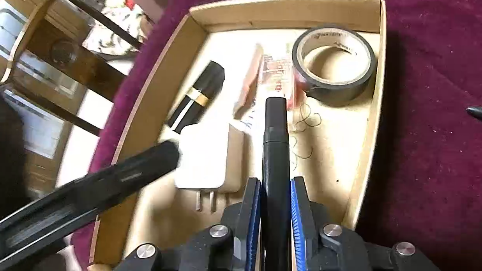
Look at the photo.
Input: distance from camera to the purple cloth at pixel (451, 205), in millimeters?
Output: 112 mm
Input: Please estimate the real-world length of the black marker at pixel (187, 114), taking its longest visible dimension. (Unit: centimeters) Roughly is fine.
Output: 7 cm
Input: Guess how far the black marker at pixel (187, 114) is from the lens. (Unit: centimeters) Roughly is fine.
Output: 20 cm
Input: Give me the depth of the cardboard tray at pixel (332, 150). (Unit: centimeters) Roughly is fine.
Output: 16 cm
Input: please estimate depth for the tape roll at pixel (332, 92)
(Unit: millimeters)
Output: 155 mm
